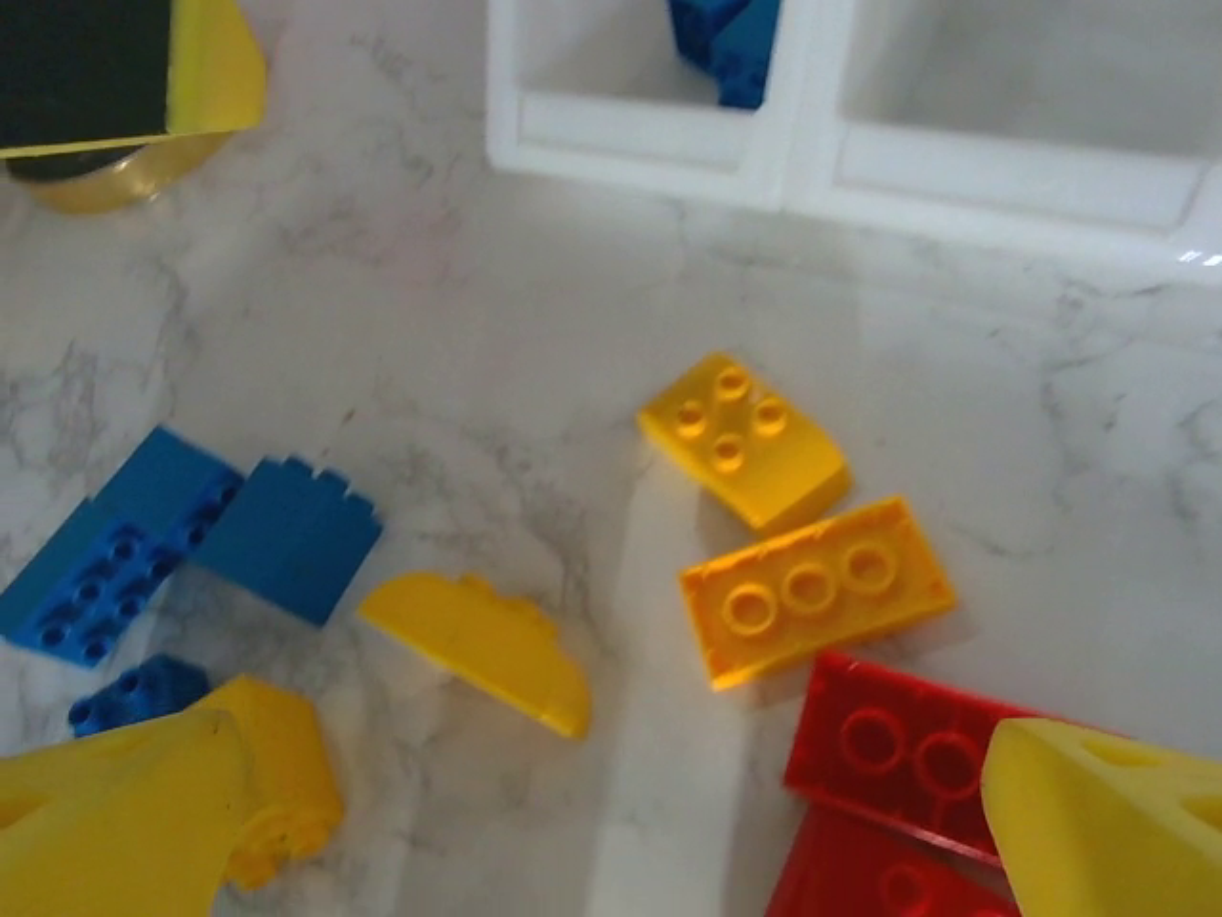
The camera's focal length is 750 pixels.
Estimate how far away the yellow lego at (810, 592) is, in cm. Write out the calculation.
Actual size ≈ 6.3 cm
Opposite edges: (696, 632), (931, 551)
Size in pixels = sqrt((931 - 696)^2 + (632 - 551)^2) = 249 px
Distance = focal length * actual size / size in pixels = 750 * 6.3 / 249 = 19.0 cm
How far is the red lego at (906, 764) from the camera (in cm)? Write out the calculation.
Actual size ≈ 3.1 cm
Opposite edges: (889, 824), (931, 683)
Size in pixels = sqrt((931 - 889)^2 + (824 - 683)^2) = 147 px
Distance = focal length * actual size / size in pixels = 750 * 3.1 / 147 = 15.8 cm
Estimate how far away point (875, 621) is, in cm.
18.3
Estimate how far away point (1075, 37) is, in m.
0.278
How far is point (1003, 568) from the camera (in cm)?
19.5
